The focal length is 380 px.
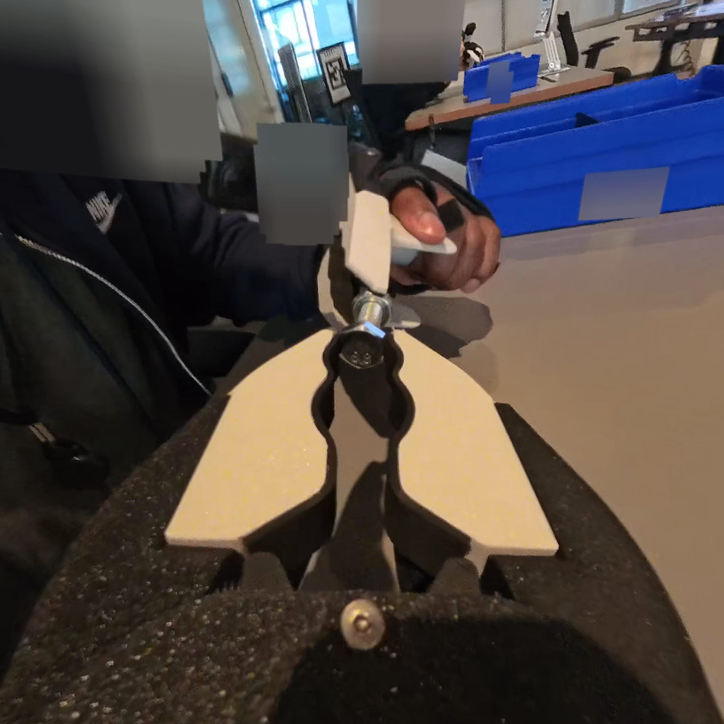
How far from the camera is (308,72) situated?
357.1 cm

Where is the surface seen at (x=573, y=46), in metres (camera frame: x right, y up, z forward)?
(1.693, 2.534, 3.024)

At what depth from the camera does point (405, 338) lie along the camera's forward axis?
0.122 metres

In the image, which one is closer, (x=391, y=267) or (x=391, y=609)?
(x=391, y=609)

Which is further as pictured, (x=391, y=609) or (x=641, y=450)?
(x=641, y=450)

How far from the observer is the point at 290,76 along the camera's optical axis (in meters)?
1.502

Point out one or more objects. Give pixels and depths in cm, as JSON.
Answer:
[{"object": "bolt", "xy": [364, 352], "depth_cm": 13.7}, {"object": "dark zip jacket", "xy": [78, 298], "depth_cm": 27.3}]

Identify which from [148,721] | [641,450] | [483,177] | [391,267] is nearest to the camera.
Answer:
[148,721]

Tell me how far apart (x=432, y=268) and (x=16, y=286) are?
0.264m

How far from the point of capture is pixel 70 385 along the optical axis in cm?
26.2

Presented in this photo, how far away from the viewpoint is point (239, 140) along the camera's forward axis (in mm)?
227

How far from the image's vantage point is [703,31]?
2.796 m

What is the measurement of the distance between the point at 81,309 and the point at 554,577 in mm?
325

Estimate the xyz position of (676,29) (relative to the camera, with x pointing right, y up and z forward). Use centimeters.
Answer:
(260.7, 277.0, 314.5)

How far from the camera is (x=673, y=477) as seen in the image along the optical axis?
0.187 metres

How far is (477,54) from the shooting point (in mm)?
1793

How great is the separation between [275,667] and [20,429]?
0.270 metres
